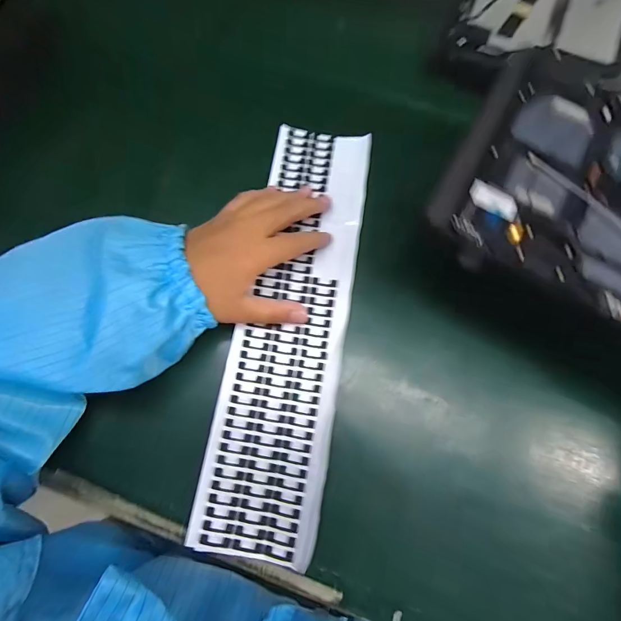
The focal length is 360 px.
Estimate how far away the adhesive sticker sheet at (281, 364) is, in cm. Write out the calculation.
Opposite edges: (338, 137), (246, 559)
Actual size ≈ 31.9 cm
Apparent size = √((338 − 246)² + (559 − 137)²) = 432 px
Depth = focal length × actual size ÷ apparent size = 360 × 31.9 ÷ 432 = 26.6 cm
